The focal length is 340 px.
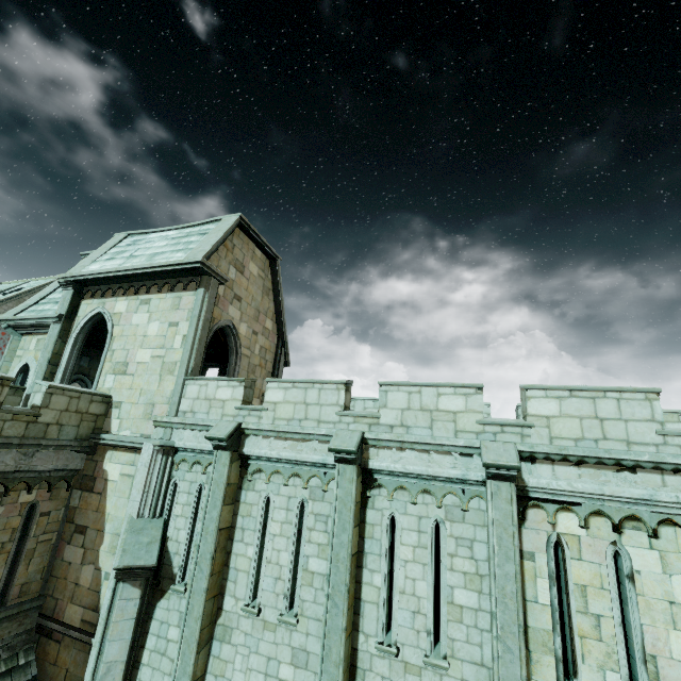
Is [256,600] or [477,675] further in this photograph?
[256,600]

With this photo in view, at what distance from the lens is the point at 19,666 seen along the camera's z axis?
8.59 meters

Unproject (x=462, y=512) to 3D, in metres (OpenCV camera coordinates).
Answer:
(2.59, 3.66, 7.25)

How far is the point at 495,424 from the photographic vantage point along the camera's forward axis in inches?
289

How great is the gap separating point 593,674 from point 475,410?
475 cm

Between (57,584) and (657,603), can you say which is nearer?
(657,603)

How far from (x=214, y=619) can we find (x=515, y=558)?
7.05 metres

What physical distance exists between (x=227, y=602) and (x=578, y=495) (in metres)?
8.21

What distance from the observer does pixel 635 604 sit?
5969mm

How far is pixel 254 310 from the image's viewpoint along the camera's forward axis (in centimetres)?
1459

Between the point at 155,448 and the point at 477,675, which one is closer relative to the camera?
the point at 477,675

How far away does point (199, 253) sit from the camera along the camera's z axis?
11.3m

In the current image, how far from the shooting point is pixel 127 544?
854cm

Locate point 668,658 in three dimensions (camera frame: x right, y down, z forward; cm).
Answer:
(547, 529, 568)

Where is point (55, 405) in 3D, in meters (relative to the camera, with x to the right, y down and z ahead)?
(-8.10, 1.86, 9.70)

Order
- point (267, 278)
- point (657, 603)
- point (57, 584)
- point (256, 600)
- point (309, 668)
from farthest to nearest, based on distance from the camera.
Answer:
point (267, 278), point (57, 584), point (256, 600), point (309, 668), point (657, 603)

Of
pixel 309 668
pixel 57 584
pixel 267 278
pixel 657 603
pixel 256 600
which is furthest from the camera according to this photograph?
pixel 267 278

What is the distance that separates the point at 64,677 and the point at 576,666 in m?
11.9

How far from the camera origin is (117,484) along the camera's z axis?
1009cm

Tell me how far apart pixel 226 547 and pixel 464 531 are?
581 cm

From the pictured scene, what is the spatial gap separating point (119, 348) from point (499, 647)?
13035mm

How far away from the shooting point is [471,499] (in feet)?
23.7

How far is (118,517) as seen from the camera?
31.9 ft
